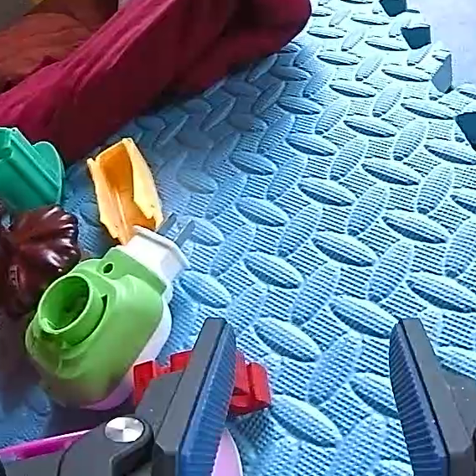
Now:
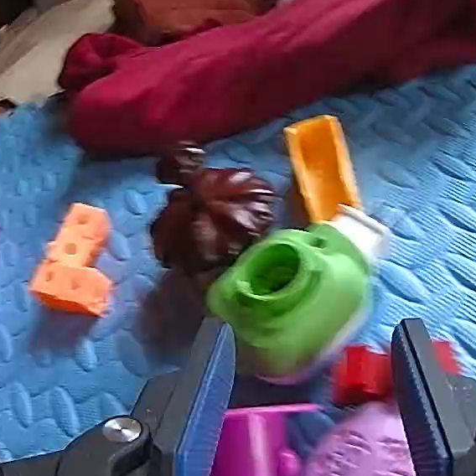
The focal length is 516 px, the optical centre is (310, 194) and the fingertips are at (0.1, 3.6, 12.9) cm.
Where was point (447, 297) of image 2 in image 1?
[250, 298]
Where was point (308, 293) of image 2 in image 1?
[102, 320]
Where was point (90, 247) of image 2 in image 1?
out of view
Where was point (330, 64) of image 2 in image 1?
[129, 85]
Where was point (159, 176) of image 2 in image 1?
out of view
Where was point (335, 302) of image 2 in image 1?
[130, 323]
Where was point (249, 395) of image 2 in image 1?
[73, 422]
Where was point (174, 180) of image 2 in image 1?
out of view
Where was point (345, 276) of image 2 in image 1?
[138, 297]
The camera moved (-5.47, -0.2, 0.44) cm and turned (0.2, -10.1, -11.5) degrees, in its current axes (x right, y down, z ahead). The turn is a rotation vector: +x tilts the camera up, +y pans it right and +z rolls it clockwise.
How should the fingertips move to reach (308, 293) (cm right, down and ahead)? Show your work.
Match in image 1: (102, 320)
Lens distortion: too large to triangulate
Estimated depth: about 18.6 cm
Right of the camera = (x - centre x) * depth / focal length = (308 - 310) * 18.6 / 516 = -0.1 cm
Down from the camera = (y - centre y) * depth / focal length = (293 - 194) * 18.6 / 516 = 3.6 cm
From the fingertips = (right, down, depth) - fingertips = (-0.1, 3.6, 18.6) - (0.1, 3.6, 12.9) = (-0.2, 0.0, 5.7) cm
Would closing now pinch that exact spot? no
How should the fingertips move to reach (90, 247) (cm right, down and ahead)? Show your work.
Match in image 1: out of view, so can't triangulate
Estimated depth: about 26.6 cm
Right of the camera: about -12.2 cm
Down from the camera: about 2.9 cm
From the fingertips = (right, down, depth) - fingertips = (-12.2, 2.9, 26.6) - (0.1, 3.6, 12.9) = (-12.3, -0.7, 13.7) cm
Would closing now pinch that exact spot? no
